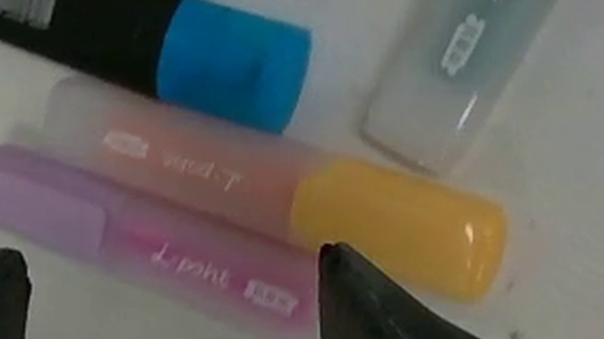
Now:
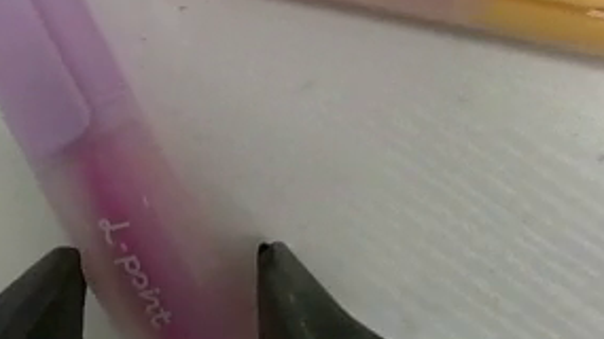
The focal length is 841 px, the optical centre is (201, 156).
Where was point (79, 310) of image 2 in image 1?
on the gripper
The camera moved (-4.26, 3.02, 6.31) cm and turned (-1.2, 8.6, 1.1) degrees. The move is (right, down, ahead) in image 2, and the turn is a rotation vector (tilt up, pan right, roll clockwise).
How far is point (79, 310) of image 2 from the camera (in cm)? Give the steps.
Same point in image 1: it moves with the camera, so can't triangulate
Depth ≈ 13.7 cm
